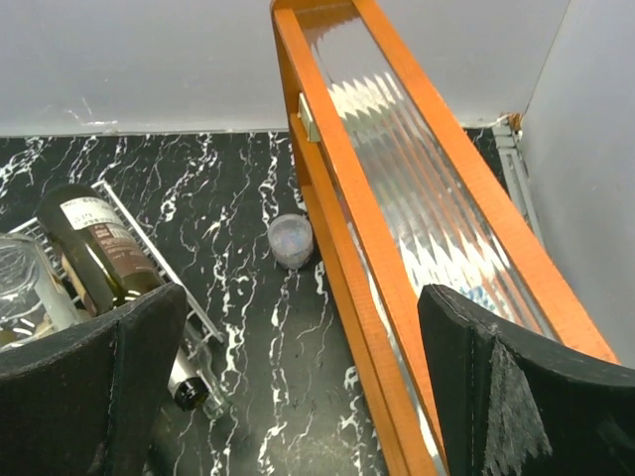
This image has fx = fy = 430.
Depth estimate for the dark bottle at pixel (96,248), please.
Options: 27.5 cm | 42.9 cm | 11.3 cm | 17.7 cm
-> 42.9 cm
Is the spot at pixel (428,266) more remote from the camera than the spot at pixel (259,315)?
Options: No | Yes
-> No
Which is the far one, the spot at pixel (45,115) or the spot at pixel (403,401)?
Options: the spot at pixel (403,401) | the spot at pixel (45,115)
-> the spot at pixel (45,115)
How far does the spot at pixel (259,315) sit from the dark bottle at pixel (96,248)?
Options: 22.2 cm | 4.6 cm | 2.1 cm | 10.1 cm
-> 22.2 cm
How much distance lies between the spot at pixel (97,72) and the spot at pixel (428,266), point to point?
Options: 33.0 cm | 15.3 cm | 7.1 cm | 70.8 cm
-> 70.8 cm
